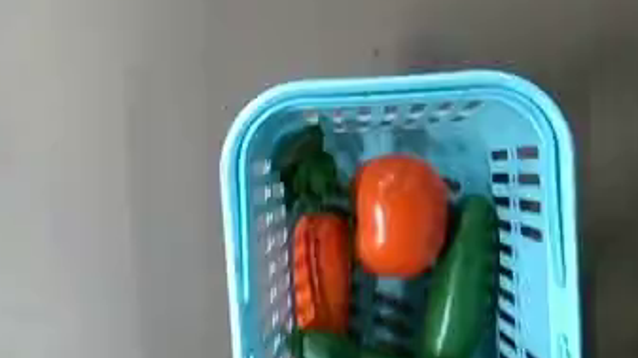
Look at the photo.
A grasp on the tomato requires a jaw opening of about 0.07m.
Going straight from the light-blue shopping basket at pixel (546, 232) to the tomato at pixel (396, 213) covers 0.10m.
